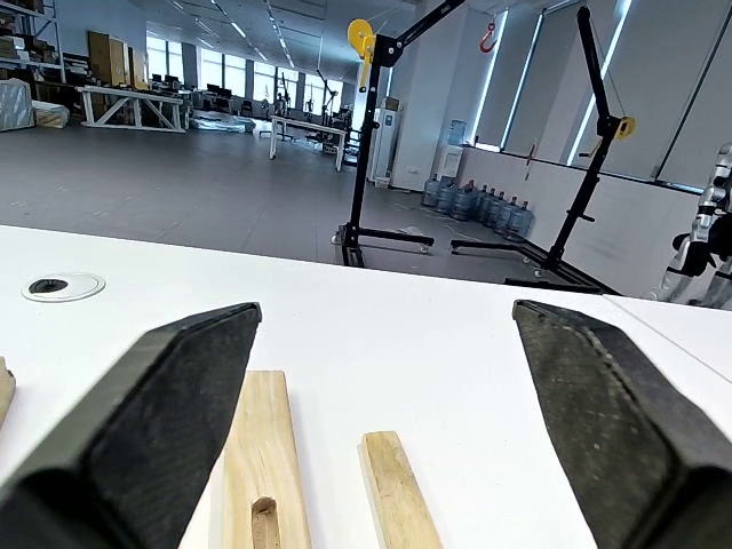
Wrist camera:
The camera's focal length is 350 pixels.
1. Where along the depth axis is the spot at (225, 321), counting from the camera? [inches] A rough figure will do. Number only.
3
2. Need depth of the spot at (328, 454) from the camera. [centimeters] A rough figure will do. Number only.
23
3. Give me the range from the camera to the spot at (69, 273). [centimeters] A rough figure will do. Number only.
36
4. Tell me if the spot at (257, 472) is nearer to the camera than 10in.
Yes.
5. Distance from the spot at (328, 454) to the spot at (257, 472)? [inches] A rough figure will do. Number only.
2
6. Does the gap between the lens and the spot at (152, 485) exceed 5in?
No.
